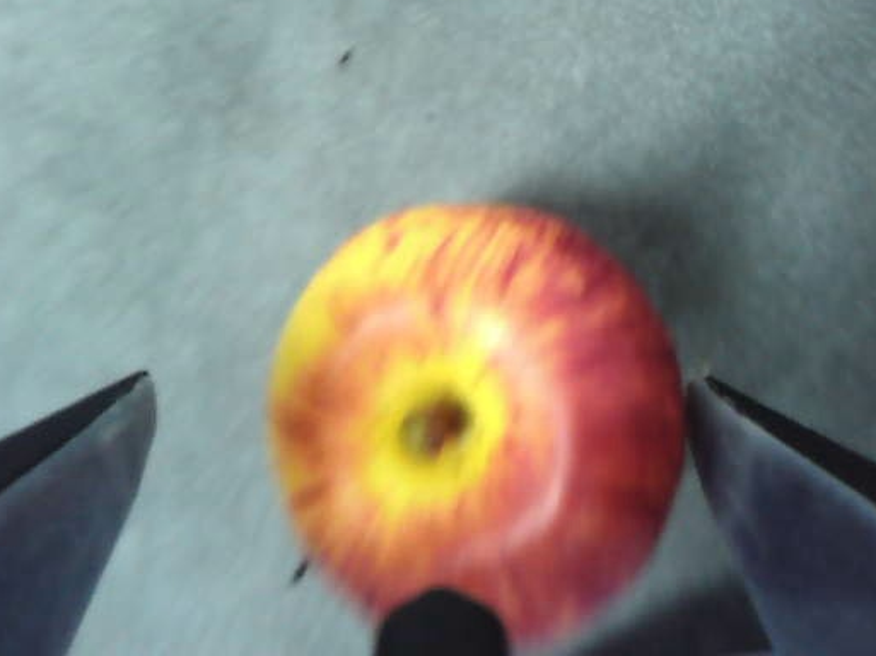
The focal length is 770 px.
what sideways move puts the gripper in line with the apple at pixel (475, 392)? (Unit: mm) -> right by 7
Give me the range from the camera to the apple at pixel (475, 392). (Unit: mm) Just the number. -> 115
